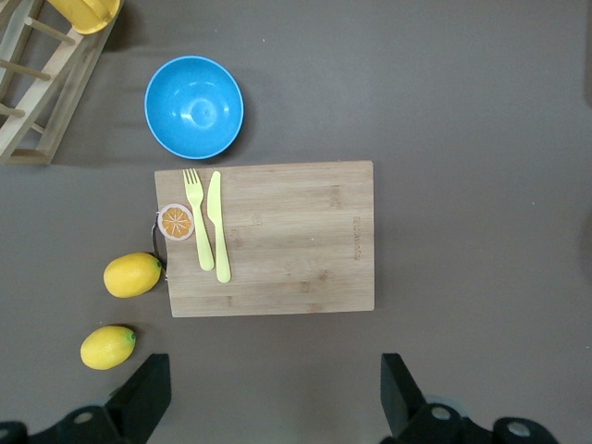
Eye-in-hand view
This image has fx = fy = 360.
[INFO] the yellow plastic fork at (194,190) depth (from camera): 21.2 in
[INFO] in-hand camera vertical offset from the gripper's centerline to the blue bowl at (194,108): Up by 7.9 in
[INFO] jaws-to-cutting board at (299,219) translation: Right by 0.4 in, up by 1.5 in and forward by 15.4 in
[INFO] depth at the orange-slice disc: 21.6 in
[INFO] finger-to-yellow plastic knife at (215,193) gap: 16.1 in
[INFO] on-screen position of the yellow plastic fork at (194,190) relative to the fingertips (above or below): Above
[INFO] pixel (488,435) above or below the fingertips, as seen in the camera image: Below
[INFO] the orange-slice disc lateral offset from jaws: Left by 7.0 in
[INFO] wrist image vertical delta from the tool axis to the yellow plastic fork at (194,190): Up by 3.3 in
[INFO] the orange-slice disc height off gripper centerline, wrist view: Up by 1.6 in
